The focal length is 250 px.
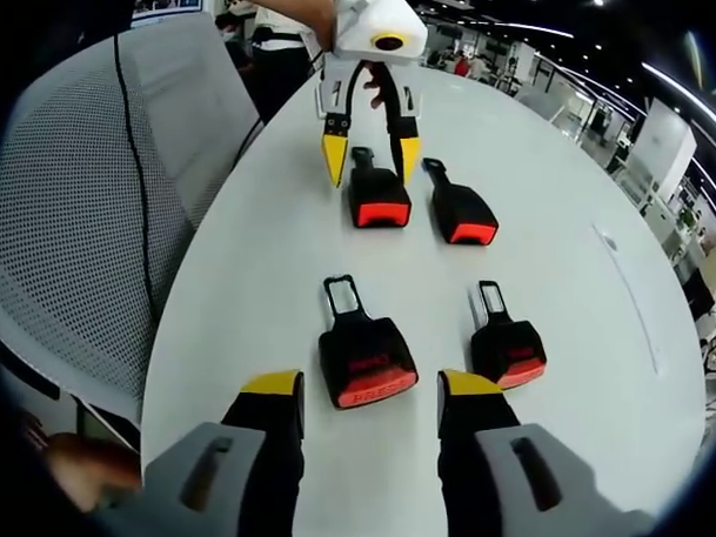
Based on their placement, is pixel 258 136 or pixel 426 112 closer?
pixel 258 136

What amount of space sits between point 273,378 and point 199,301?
4.73 inches

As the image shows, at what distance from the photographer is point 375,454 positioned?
0.121 meters

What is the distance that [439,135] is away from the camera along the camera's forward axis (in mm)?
396

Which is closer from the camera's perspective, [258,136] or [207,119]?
[207,119]

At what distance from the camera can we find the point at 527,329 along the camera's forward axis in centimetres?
15.0

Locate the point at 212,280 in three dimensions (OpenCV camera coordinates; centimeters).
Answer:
(-12.1, 1.0, 18.3)

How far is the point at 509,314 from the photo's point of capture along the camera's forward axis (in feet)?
0.627

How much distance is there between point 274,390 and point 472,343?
0.143m

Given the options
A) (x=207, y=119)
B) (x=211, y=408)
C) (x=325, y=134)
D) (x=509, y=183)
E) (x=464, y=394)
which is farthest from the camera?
(x=509, y=183)

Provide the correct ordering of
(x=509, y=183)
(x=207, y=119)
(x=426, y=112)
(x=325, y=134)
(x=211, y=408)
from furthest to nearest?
(x=426, y=112)
(x=509, y=183)
(x=207, y=119)
(x=325, y=134)
(x=211, y=408)

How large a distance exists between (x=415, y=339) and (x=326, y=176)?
0.695 ft

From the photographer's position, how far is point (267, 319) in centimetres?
17.0

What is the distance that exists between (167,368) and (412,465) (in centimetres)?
18.1

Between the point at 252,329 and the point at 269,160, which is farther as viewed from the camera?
the point at 269,160

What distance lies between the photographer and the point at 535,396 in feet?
0.472

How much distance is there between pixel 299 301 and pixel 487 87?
5.207ft

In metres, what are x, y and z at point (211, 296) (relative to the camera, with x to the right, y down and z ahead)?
(-0.117, 0.022, 0.174)

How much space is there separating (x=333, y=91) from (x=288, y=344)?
0.218m

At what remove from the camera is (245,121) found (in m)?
0.331

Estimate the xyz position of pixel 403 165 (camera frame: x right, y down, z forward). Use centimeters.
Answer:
(4.5, -10.2, 22.9)

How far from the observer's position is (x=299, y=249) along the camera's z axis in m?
0.212

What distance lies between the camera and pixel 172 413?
0.373 feet
